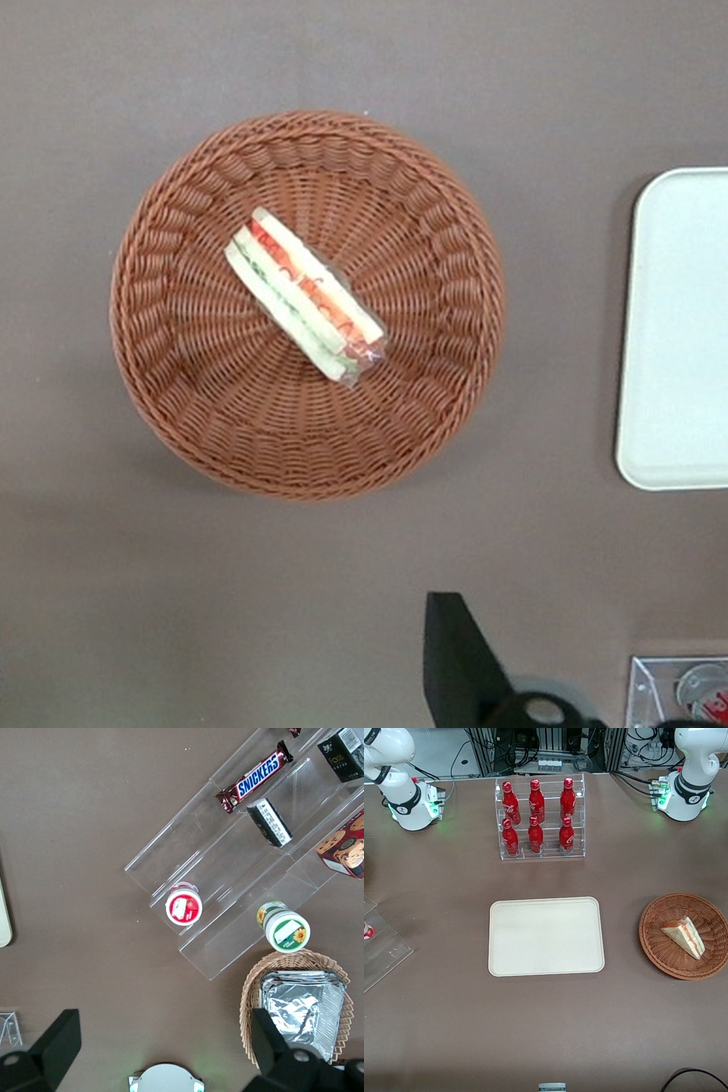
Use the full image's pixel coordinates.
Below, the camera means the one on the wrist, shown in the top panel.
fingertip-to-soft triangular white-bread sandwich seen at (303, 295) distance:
35.2 cm
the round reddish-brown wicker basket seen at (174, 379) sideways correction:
6.3 cm left
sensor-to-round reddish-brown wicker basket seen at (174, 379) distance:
58.8 cm
